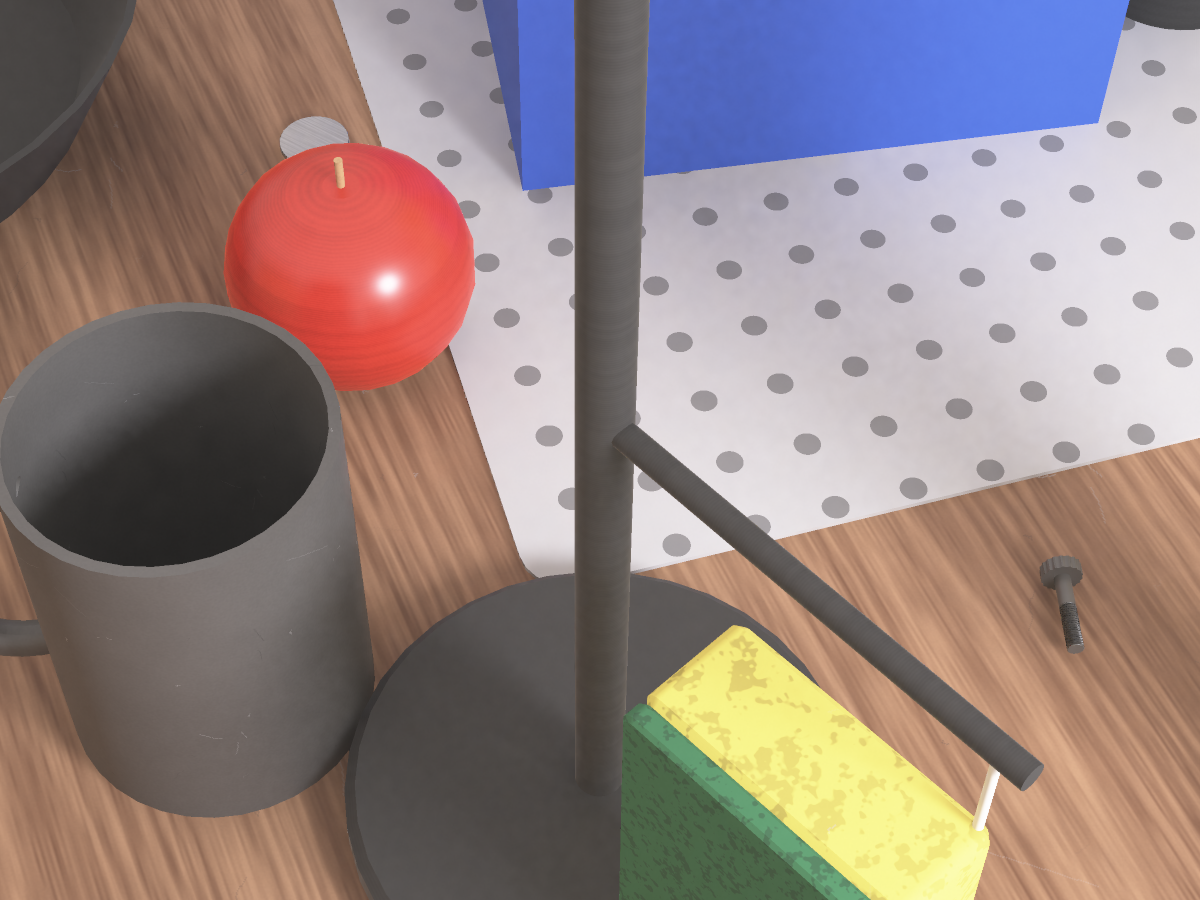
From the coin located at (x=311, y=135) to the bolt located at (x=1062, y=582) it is 29.7 cm.
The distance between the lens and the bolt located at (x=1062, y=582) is 63.6 cm.
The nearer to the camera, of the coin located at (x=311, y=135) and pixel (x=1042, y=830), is pixel (x=1042, y=830).
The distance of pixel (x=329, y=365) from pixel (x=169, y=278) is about 9.5 cm.
